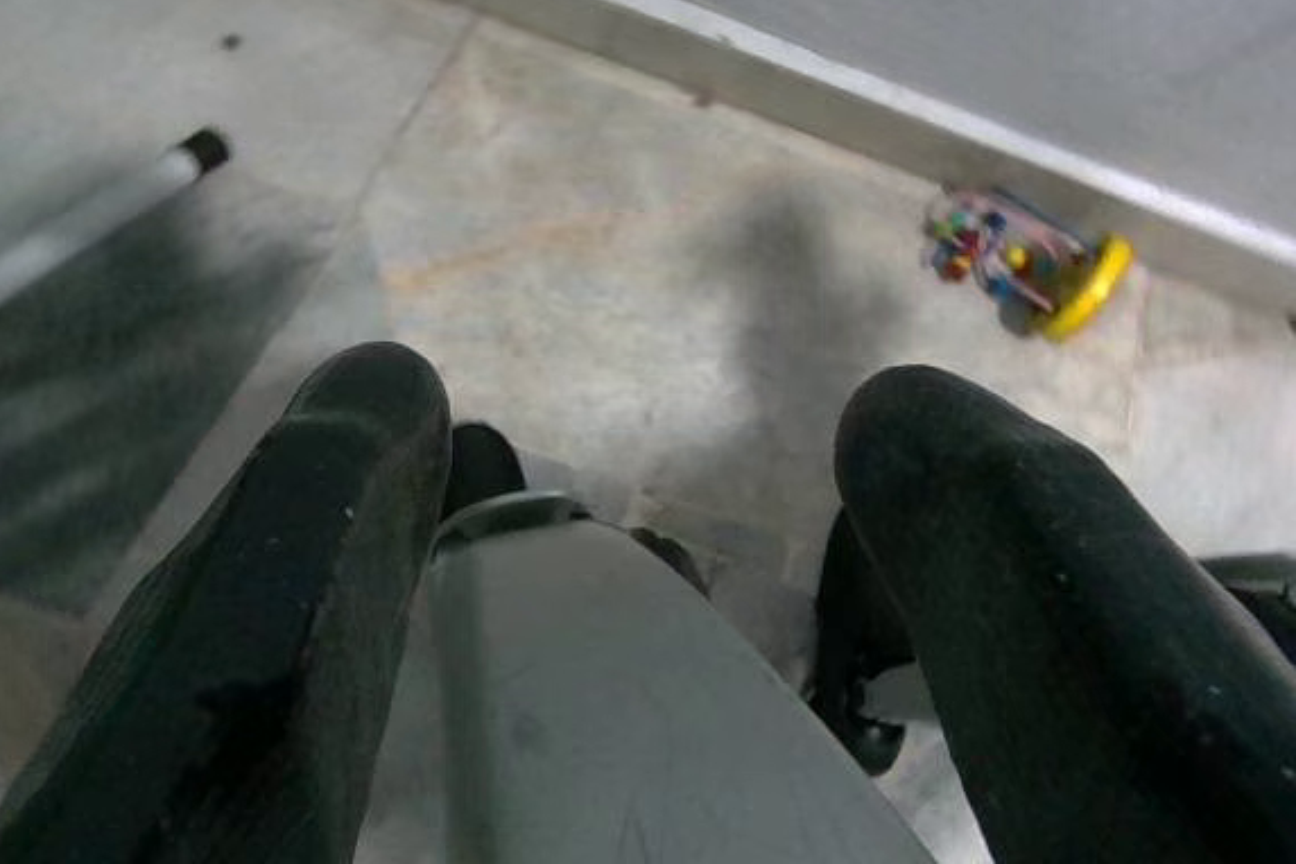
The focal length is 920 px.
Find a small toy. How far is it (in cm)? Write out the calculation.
Pixel: (1048, 277)
Opposite edges: (927, 230), (1106, 299)
Span in the image = √((1106 − 927)² + (299 − 230)²) = 192 px
Physical span ≈ 13.2 cm
Depth = focal length × physical span ÷ span in the image = 920 × 13.2 ÷ 192 = 63.2 cm
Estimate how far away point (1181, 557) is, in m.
0.065
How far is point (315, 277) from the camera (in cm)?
63.9
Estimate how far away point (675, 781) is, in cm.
11.9
